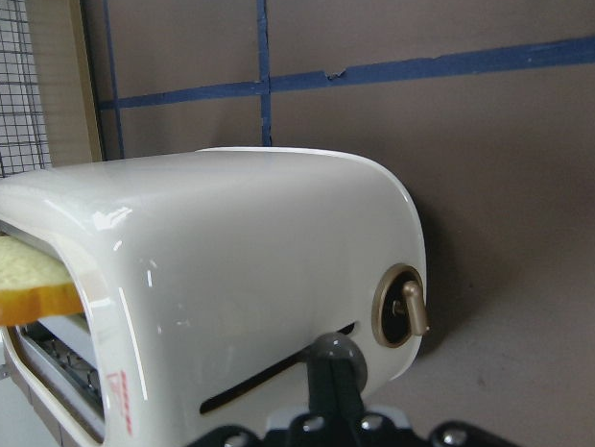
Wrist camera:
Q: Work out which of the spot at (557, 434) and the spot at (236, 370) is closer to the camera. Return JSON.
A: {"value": "spot at (236, 370)"}
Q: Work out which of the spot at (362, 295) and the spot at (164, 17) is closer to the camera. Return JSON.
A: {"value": "spot at (362, 295)"}
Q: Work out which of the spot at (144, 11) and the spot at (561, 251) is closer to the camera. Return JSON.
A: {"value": "spot at (561, 251)"}
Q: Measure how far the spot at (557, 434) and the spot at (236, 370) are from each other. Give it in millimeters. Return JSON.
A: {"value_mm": 166}
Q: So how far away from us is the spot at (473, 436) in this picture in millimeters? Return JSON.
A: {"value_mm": 104}
